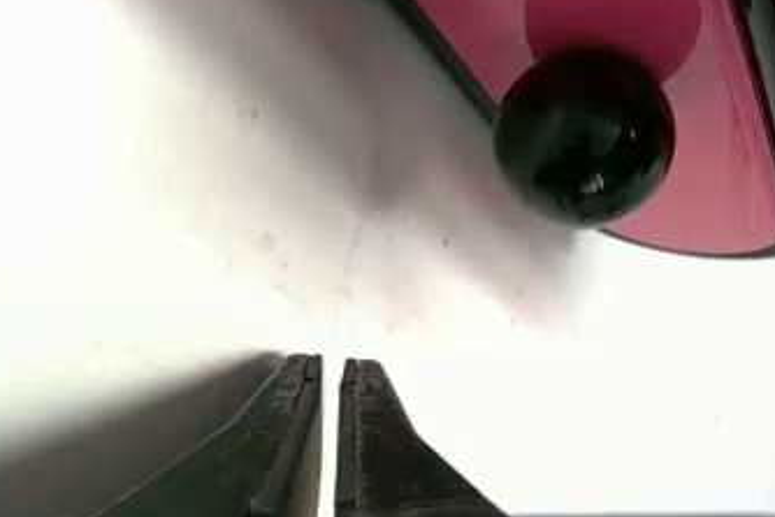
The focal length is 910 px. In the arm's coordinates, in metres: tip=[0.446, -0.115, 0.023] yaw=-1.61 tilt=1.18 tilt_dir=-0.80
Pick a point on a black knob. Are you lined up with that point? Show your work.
Black knob: at (583, 126)
Spot straight below the gripper: (293, 371)
Offset right in the image ≈ 0.017 m
Offset up in the image ≈ 0.041 m
Image right, in the arm's axes = (cos(yaw), sin(yaw)) = (cos(-1.61), sin(-1.61)) = (-0.039, -0.999)
Image up, in the arm's axes = (-sin(yaw), cos(yaw)) = (0.999, -0.039)
Move = offset right · image right + offset up · image up = 0.017 · (-0.039, -0.999) + 0.041 · (0.999, -0.039) = (0.040, -0.019) m
New position = tip + move = (0.446, -0.115) + (0.040, -0.019) = (0.486, -0.134) m
Distance to move = √(0.040² + (-0.019)²) = 0.044 m
Lined up (within 0.02 m)? 0.044 ≥ 0.02, so no
